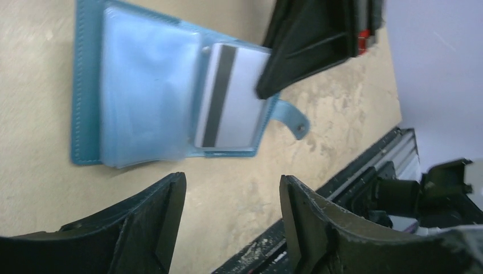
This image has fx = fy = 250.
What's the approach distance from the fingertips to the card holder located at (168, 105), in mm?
around 53mm
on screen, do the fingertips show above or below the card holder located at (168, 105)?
below
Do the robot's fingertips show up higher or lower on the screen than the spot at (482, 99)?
lower
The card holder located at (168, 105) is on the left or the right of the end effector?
left
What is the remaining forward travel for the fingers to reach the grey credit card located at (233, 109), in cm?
around 7.8cm
